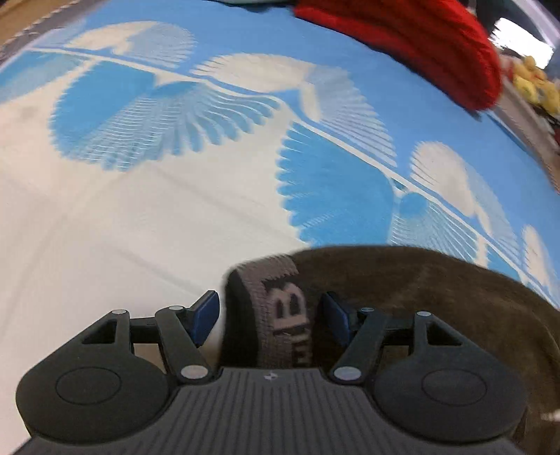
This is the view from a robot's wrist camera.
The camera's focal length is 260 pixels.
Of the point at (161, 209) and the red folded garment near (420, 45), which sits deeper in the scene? It's the red folded garment near (420, 45).
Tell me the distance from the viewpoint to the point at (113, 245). Roughly 17.8 cm from the viewpoint.
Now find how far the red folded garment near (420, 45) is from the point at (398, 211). I'd say 47.0 cm.
